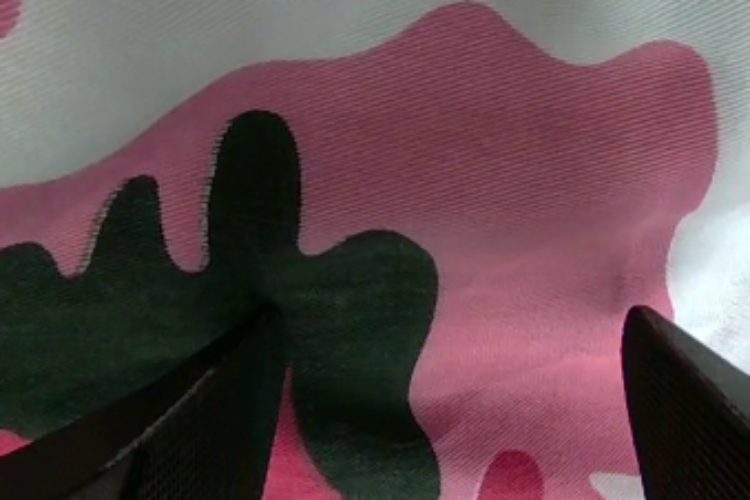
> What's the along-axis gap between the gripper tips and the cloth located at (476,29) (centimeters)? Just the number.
1
